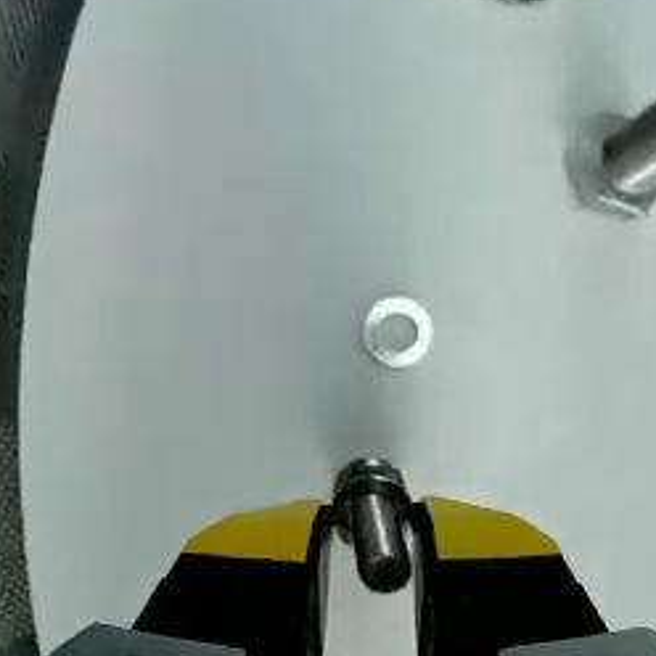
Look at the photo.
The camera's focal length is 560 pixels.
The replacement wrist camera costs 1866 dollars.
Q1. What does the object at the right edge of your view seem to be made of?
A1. It seems to be made of shiny metal.

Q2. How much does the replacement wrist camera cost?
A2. The replacement wrist camera costs 1866 dollars.

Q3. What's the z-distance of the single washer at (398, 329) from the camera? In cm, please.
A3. 15.9 cm.

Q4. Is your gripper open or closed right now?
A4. Closed on an object

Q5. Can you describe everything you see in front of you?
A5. I'm looking down at a pale grey surface with a curved edge, and a darker area lies beyond it on the left. My yellow and black gripper fingers are holding a small, dark metallic cylindrical part. A light ring lies on the surface ahead of them, and another metallic cylindrical object is partly visible at the right edge.

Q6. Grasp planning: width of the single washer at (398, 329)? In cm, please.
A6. 2.0 cm.

